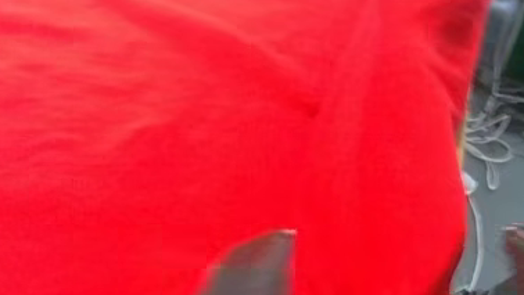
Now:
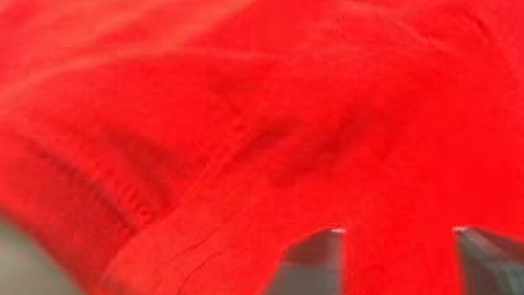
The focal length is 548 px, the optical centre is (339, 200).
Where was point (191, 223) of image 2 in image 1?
out of view
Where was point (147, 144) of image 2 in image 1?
out of view
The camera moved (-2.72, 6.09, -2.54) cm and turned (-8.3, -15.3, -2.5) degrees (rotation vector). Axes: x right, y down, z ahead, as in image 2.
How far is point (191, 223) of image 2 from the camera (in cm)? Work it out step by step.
In image 1: out of view, so can't triangulate
Depth by eye: about 13.2 cm
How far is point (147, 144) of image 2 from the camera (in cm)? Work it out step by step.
In image 1: out of view, so can't triangulate
Depth by eye: about 14.0 cm
